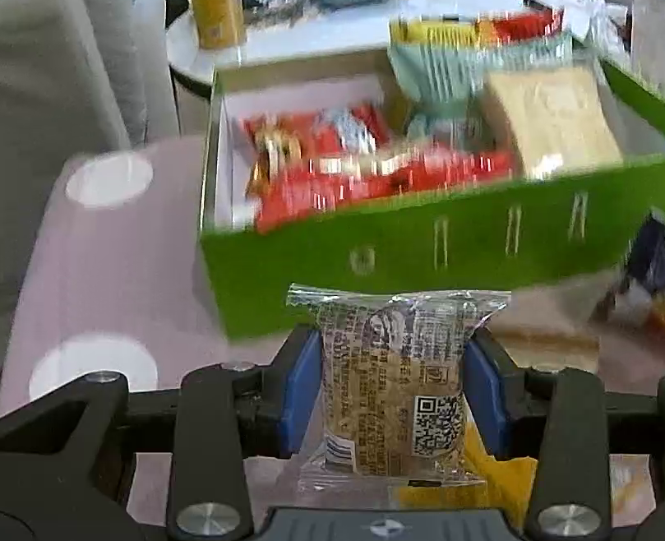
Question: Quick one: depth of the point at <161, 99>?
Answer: about 808 mm

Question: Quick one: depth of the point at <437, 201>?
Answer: about 275 mm

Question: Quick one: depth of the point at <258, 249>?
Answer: about 278 mm

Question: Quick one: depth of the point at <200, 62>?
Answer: about 915 mm

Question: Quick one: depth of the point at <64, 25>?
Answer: about 436 mm

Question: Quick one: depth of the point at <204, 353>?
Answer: about 308 mm

